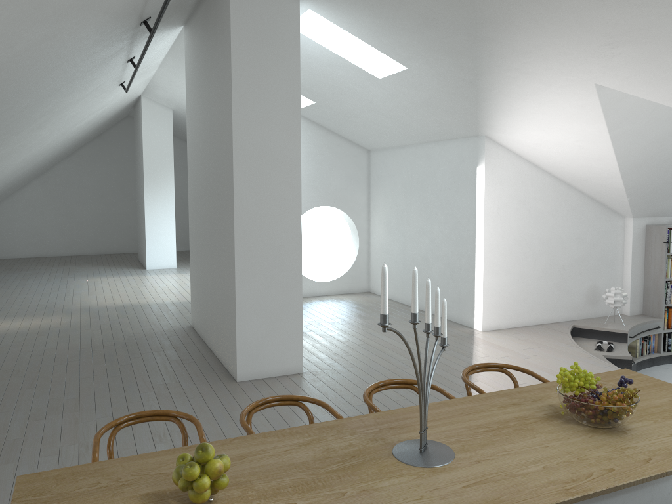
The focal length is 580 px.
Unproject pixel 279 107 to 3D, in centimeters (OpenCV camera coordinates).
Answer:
(-56, -126, 580)

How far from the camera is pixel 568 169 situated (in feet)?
25.2

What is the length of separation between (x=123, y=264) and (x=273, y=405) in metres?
12.7

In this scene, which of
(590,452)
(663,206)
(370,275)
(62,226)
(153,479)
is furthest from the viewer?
(62,226)

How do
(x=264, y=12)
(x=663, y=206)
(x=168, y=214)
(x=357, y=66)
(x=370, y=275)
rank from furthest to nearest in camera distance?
(x=168, y=214)
(x=370, y=275)
(x=663, y=206)
(x=357, y=66)
(x=264, y=12)

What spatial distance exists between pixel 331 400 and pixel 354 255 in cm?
566

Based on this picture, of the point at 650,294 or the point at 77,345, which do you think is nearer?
the point at 77,345

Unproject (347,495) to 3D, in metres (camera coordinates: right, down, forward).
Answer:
(0.04, 0.96, 2.14)

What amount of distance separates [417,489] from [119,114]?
1469cm

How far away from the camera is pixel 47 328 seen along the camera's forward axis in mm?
8105

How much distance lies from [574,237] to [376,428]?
655cm

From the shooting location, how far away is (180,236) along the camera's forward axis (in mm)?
18262

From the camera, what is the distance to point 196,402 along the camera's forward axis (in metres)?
5.26

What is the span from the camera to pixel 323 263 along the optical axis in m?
15.0

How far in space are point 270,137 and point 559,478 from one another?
14.1 ft

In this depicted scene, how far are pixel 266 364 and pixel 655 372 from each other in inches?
227

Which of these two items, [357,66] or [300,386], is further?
[357,66]

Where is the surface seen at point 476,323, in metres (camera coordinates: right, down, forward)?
(1.92, 1.22, 7.92)

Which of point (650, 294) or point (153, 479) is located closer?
point (153, 479)

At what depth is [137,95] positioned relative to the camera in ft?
43.4

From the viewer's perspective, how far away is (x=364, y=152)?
419 inches

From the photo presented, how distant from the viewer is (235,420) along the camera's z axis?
4.86m

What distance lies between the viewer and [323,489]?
2186 millimetres
